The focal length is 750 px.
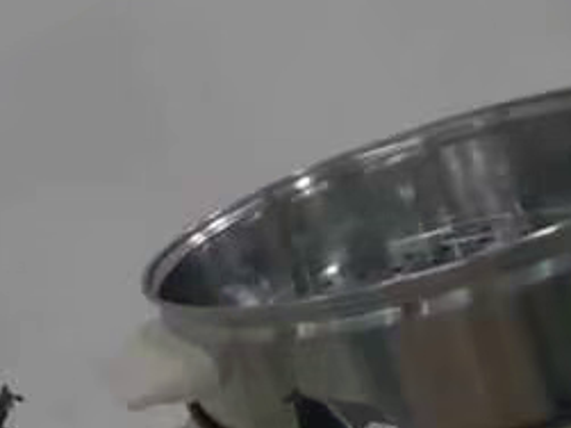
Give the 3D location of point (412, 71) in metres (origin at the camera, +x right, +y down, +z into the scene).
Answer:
(0.115, -0.134, 0.757)

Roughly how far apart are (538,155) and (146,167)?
316mm

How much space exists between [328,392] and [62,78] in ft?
1.337

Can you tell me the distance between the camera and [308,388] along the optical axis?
1.075 feet

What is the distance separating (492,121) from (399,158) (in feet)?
0.194

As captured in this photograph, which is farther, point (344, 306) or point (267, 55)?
point (267, 55)

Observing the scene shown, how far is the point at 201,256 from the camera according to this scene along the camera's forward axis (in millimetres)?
467

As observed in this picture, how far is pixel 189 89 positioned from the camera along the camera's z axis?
66.8 centimetres

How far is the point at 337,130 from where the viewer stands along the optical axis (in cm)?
73.2

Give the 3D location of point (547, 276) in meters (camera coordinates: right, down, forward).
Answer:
(0.093, 0.023, 0.304)

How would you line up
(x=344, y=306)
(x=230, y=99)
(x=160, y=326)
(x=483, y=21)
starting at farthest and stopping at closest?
(x=483, y=21)
(x=230, y=99)
(x=160, y=326)
(x=344, y=306)

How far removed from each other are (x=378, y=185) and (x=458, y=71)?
30.1cm

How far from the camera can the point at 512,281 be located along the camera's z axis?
0.303 meters

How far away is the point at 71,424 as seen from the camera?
26.10 inches

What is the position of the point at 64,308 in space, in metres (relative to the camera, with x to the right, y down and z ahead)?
(-0.196, 0.084, 0.646)

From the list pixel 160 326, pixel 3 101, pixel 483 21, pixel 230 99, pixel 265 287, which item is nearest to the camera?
pixel 160 326

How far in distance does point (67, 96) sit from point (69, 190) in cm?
8.1

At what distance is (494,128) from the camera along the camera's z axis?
512mm

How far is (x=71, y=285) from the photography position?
0.646 metres

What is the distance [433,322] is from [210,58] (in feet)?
1.397

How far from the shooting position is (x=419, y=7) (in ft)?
2.467

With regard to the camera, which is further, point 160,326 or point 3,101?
point 3,101

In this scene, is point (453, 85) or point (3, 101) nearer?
point (3, 101)
